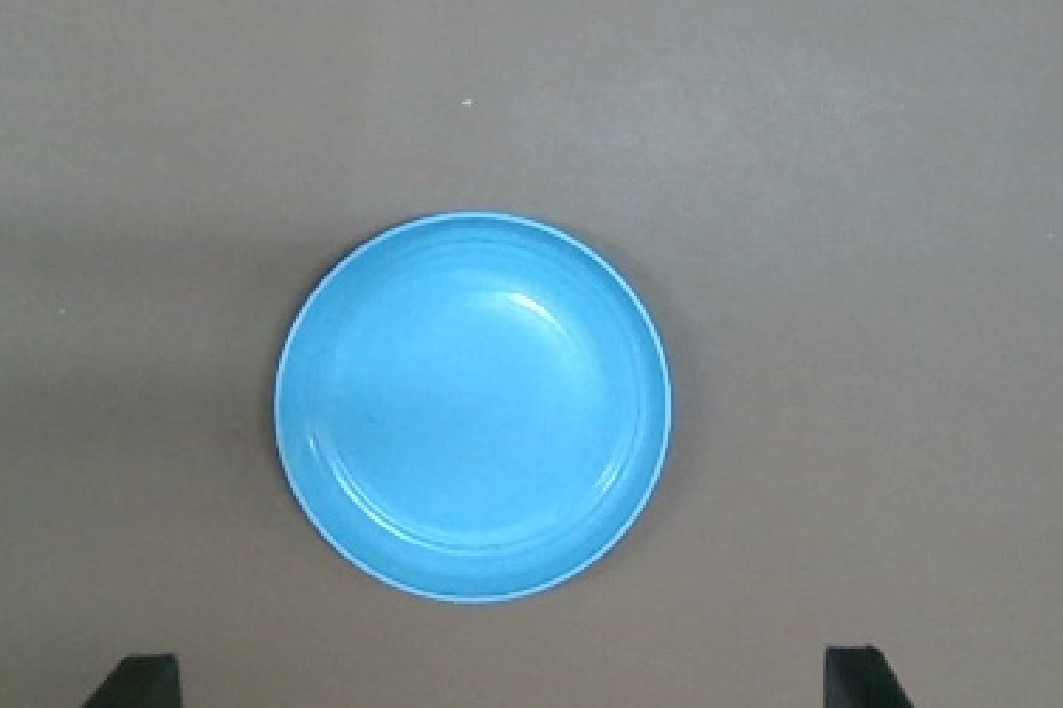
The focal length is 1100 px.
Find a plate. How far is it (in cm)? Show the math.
Pixel: (472, 379)
Edges: (274, 406), (669, 406)
Span in pixels = 669 - 274 = 395 px
True span ≈ 19.8 cm
Depth = focal length × true span / span in pixels = 1100 × 19.8 / 395 = 55.1 cm
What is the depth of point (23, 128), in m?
0.545
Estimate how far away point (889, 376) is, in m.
0.580
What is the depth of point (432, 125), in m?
0.556
